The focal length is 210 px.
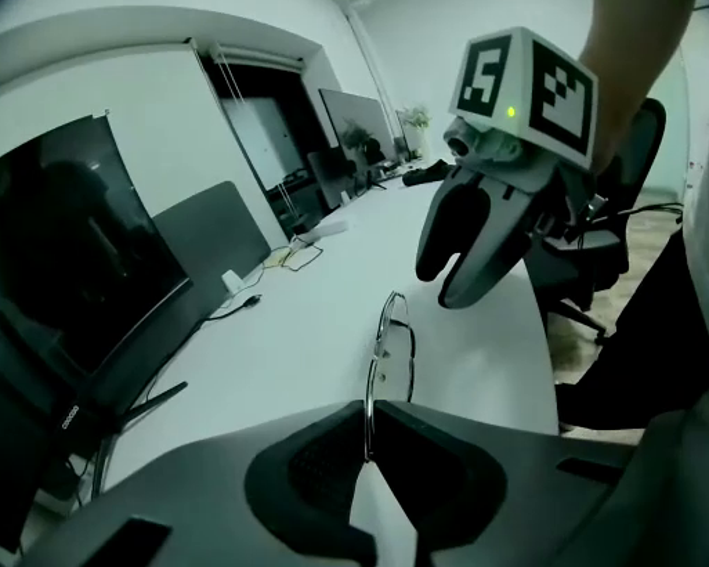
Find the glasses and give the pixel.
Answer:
[390, 350]

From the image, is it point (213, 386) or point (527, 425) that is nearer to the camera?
point (527, 425)

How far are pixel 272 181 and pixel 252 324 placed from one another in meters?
1.197

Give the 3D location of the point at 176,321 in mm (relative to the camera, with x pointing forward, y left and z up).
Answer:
(378, 393, -76)

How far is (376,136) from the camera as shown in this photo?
1035 millimetres

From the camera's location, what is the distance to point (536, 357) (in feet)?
0.418

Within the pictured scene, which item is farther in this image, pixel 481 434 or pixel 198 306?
pixel 198 306

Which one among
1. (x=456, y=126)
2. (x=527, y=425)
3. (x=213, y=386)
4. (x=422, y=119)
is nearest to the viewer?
(x=527, y=425)

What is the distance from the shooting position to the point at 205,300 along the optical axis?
44.1 centimetres

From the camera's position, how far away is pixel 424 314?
0.711 feet

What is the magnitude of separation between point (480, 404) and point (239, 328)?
14.87 inches

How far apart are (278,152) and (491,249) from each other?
153.2 centimetres

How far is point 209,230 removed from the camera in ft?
1.476

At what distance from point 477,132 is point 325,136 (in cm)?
166.7

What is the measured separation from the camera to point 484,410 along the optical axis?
0.391 ft

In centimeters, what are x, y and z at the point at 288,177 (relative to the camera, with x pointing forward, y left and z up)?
(127.7, 43.5, 69.5)

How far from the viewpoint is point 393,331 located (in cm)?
21.3

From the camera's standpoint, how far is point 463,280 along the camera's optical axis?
0.129 meters
